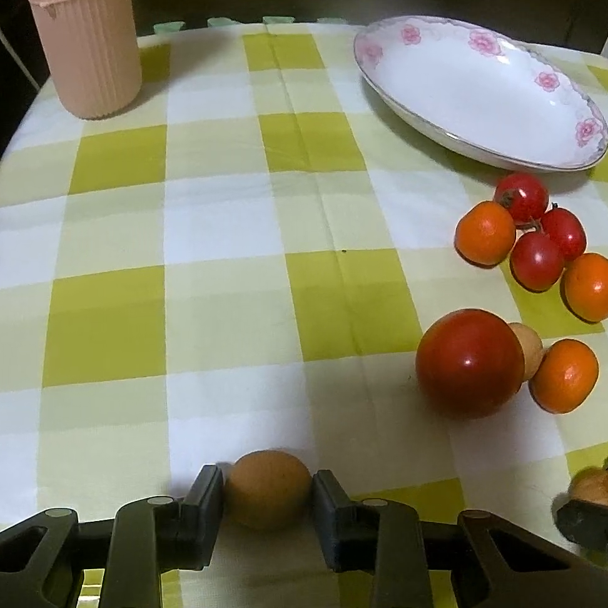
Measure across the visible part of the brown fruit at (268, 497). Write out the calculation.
Actual size ≈ 2.6 cm
Endpoints: (268, 450), (268, 530)
Size in the image = 530 - 450 = 80 px
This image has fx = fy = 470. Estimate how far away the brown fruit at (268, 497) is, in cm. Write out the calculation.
Distance = focal length × actual size / size in the image = 470 × 2.6 / 80 = 15.3 cm
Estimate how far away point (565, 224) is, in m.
0.198
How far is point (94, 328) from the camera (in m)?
0.193
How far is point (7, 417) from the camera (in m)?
0.174
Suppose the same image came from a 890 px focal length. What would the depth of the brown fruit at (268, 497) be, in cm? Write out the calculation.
Distance = focal length × actual size / size in the image = 890 × 2.6 / 80 = 28.9 cm
